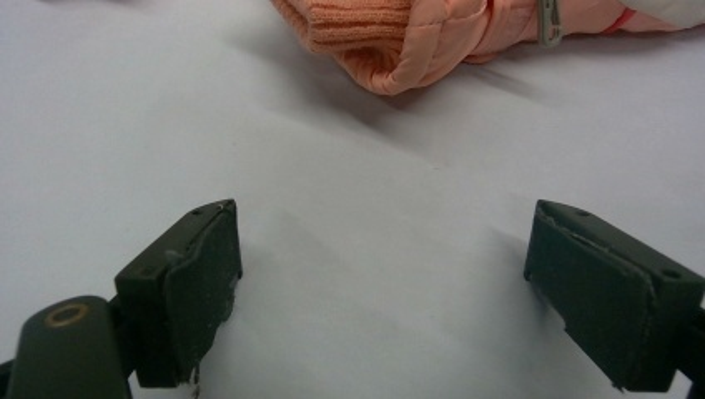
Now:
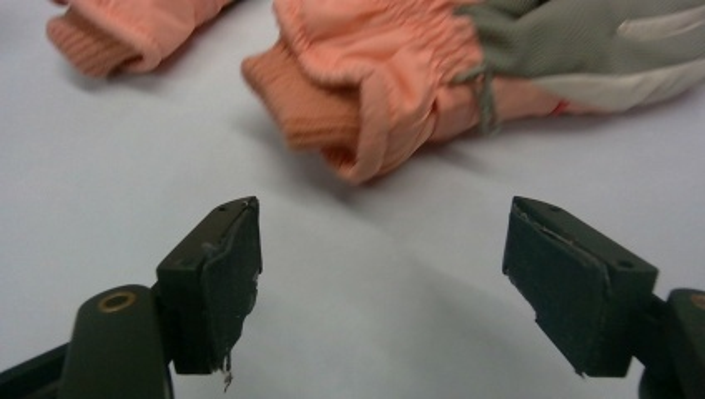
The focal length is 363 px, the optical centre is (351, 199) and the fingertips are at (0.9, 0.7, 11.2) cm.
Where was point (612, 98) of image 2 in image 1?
[681, 10]
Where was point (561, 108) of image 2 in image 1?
[622, 21]
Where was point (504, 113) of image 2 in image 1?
[562, 21]
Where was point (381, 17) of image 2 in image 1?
out of view
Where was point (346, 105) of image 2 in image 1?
out of view
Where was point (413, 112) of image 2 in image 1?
[470, 1]
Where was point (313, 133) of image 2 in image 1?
[345, 24]
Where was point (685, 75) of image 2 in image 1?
out of view
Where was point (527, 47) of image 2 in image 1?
out of view
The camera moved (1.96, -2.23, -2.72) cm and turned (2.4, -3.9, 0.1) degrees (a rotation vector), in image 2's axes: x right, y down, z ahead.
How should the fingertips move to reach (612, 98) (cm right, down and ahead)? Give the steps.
In image 1: (681, 10)
Lens distortion: small
Without the rotation = (681, 10) rotated by (-2.4, 3.9, -0.1) degrees = (721, 16)
Parallax in x = 721 - 612 = 109 px
Pixels from centre = 721 - 351 = 370 px
Depth = (focal length * move right - pixels from centre * move ahead) / parallax = (363 * 1.96 - 370 * (-2.72)) / 109 = (711.48 - (-1006.4)) / 109 = 1717.88 / 109 = 15.8 cm
Right of the camera = (x - centre x) * depth / focal length = (612 - 351) * 15.8 / 363 = 11.4 cm
Down from the camera = (y - centre y) * depth / focal length = (98 - 199) * 15.8 / 363 = -4.4 cm
From the fingertips = (right, down, depth) - fingertips = (11.4, -4.4, 15.8) - (0.9, 0.7, 11.2) = (10.5, -5.1, 4.6) cm
Between the fingers? no
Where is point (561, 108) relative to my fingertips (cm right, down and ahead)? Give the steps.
In image 1: (622, 21)
Lens distortion: small
Without the rotation = (622, 21) rotated by (-2.4, 3.9, -0.1) degrees = (656, 30)
Parallax in x = 656 - 561 = 95 px
Pixels from centre = 656 - 351 = 305 px
Depth = (focal length * move right - pixels from centre * move ahead) / parallax = (363 * 1.96 - 305 * (-2.72)) / 95 = (711.48 - (-829.6)) / 95 = 1541.08 / 95 = 16.2 cm
Right of the camera = (x - centre x) * depth / focal length = (561 - 351) * 16.2 / 363 = 9.4 cm
Down from the camera = (y - centre y) * depth / focal length = (108 - 199) * 16.2 / 363 = -4.1 cm
From the fingertips = (right, down, depth) - fingertips = (9.4, -4.1, 16.2) - (0.9, 0.7, 11.2) = (8.5, -4.8, 5.0) cm
Between the fingers? no
